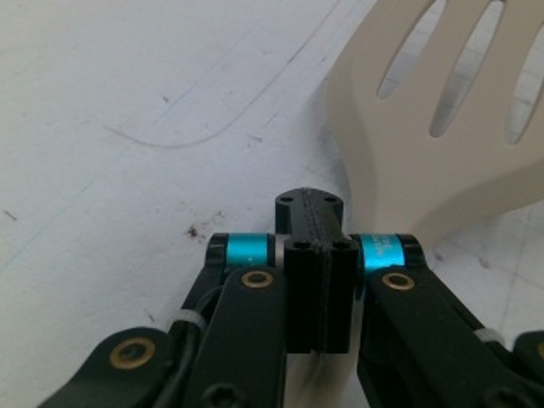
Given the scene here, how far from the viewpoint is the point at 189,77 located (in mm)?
148

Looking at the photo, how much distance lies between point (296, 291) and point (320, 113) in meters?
0.09

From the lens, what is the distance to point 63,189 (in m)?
0.12

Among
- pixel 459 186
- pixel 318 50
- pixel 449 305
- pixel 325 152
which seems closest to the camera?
pixel 449 305

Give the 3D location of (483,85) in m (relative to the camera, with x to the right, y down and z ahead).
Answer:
(0.064, -0.036, 0.111)

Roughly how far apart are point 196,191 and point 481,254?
9.2cm

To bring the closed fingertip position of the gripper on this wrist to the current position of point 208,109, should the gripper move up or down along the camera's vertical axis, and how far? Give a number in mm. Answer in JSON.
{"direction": "up", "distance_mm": 43}

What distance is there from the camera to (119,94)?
14.1cm

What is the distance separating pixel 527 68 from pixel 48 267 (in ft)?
0.66

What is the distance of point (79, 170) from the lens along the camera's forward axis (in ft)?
0.40

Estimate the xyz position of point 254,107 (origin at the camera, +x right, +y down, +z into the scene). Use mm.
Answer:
(-7, -37, 141)

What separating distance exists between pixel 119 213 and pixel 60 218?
0.02 meters

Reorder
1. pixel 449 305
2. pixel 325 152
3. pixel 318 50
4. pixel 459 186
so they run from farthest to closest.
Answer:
pixel 318 50 → pixel 325 152 → pixel 459 186 → pixel 449 305

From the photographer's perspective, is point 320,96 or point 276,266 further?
point 320,96

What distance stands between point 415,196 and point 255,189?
4.9cm

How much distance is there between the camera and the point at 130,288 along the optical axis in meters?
0.10

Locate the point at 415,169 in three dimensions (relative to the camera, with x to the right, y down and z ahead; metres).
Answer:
(0.042, -0.010, 0.108)

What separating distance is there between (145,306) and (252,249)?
42 mm

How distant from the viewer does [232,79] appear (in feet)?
0.49

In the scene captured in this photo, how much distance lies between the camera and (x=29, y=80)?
0.469ft

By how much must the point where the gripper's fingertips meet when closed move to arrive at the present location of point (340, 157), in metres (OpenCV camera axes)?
(0.015, -0.024, 0.017)

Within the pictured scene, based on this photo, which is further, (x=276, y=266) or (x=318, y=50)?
(x=318, y=50)

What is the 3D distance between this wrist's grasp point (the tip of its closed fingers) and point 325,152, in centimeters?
3.3

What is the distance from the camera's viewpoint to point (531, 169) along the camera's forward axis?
0.340 feet

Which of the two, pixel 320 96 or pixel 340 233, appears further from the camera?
pixel 320 96

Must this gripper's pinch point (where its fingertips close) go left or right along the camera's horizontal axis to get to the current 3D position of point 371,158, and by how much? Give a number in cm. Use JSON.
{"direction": "right", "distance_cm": 2.1}

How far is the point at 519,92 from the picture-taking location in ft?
0.50
